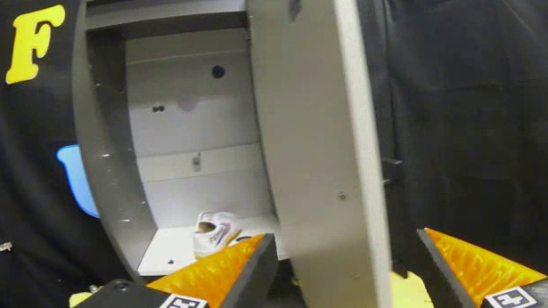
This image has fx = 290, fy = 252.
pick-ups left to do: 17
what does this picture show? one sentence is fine a gripper with orange fingers is in front of an open, light-colored cabinet with a white shoe inside.
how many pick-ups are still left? there are 17 pick-ups left.
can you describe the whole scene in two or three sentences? an open grey and white cabinet fills the middle of the view, with a white shoe sitting at the bottom of it. black fabric hangs behind it, with a yellow letter f and a blue shape on the left. the gripper's orange fingers with black and white markers poke in along the bottom edge.
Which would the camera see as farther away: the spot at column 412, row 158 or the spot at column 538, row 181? The spot at column 412, row 158
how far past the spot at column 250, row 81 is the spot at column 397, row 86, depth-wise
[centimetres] 33.6 centimeters
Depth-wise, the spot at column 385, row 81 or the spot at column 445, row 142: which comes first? The spot at column 445, row 142
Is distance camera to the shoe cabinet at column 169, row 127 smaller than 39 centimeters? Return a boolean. False
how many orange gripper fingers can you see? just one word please two
